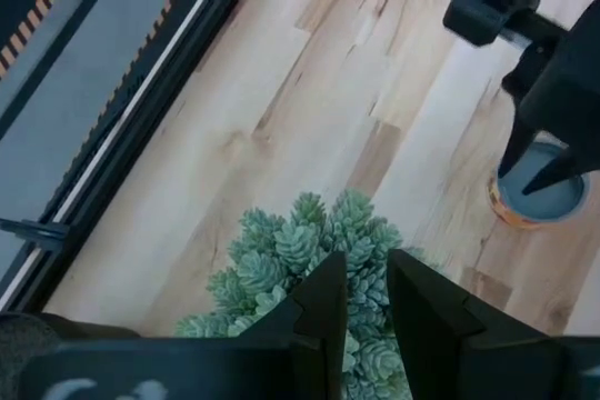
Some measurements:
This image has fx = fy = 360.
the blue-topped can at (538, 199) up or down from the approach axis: down
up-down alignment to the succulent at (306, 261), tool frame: 0.033 m down
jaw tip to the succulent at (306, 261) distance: 0.074 m
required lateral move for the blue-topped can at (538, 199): right
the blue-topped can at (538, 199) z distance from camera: 0.264 m
